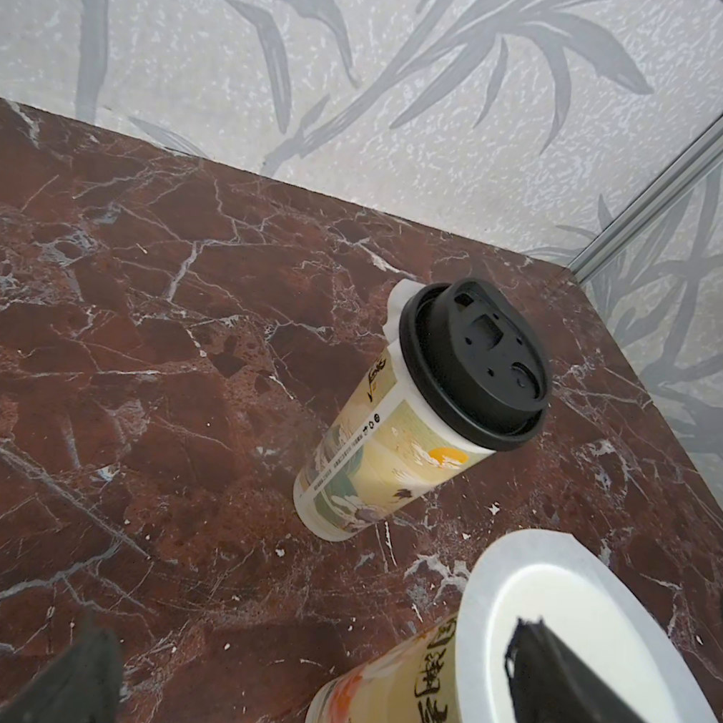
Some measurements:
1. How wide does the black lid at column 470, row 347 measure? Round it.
It's about 9 cm across.
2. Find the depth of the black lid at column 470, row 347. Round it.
23 cm from the camera.
